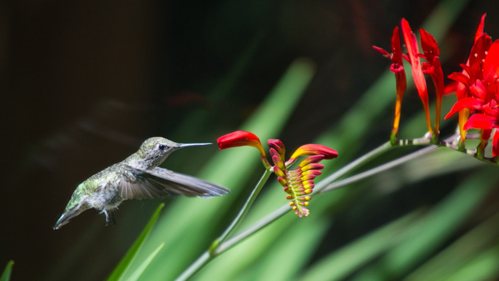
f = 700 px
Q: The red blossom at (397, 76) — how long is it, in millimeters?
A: 53
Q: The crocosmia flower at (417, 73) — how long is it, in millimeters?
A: 62
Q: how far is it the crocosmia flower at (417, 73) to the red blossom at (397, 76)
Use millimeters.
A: 13
